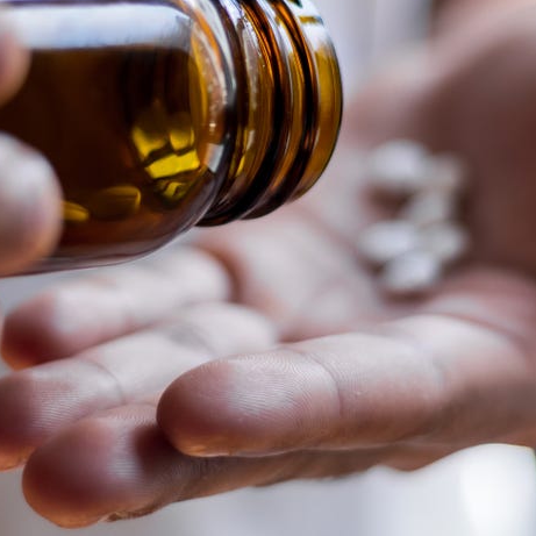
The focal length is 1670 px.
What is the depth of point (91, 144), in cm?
21.4
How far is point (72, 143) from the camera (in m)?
0.213
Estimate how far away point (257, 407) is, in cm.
22.4
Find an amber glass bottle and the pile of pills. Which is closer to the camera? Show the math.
Amber glass bottle: pixel (141, 81), depth ~ 21.9 cm
Pile of pills: pixel (413, 216), depth ~ 34.3 cm
Depths: 21.9 < 34.3
Answer: amber glass bottle
